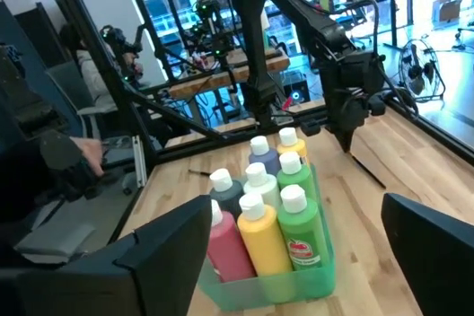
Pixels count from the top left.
The camera is separated from the lavender-blue bottle located at (265, 153) by 18.7 inches.
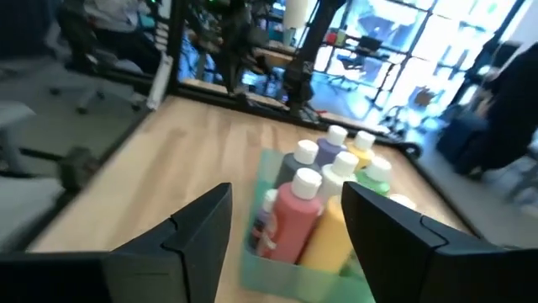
The camera is separated from the red bottle located at (290, 223) by 11.3 inches.
